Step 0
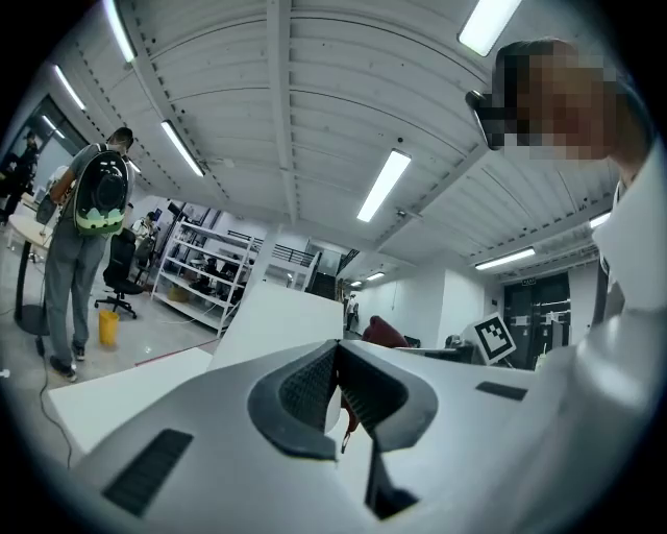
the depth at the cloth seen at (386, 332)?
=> About 0.7 feet.
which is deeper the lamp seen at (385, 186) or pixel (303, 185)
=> Probably pixel (303, 185).
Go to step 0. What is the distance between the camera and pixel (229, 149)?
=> Pixel (229, 149) sits about 6.4 feet away.
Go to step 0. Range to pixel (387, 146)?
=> Maybe 4.9 feet.
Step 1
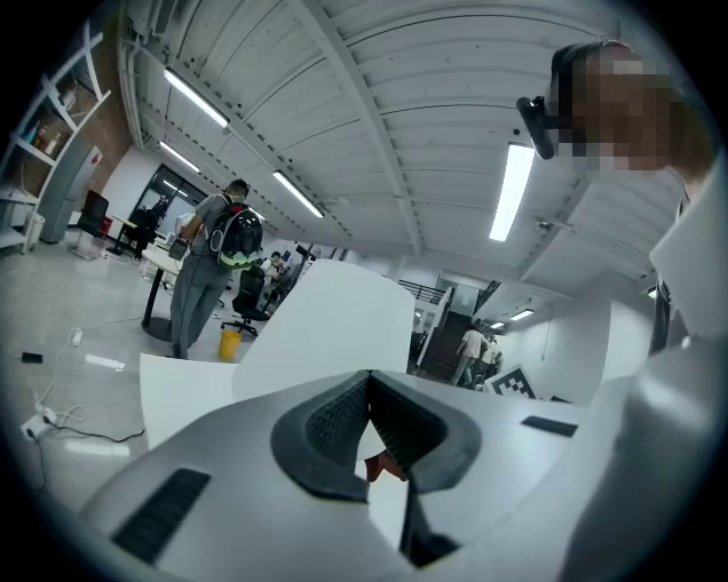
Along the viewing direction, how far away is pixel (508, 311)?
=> I'd estimate 13.5 feet.
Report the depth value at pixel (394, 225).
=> 10.6 feet.
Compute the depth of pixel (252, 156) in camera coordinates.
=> Its depth is about 7.9 feet.
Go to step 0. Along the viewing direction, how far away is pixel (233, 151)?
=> 6.6 feet.
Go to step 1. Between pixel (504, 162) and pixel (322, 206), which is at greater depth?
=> Pixel (322, 206), it's more distant.
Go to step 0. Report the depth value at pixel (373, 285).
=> 18.1 feet from the camera.
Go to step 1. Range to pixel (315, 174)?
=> It's roughly 8.4 feet from the lens.
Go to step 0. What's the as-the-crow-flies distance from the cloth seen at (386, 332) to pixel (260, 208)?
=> Close to 13.7 feet.
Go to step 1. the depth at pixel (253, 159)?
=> 8.3 feet.
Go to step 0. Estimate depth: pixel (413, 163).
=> Pixel (413, 163) sits about 5.2 feet away.
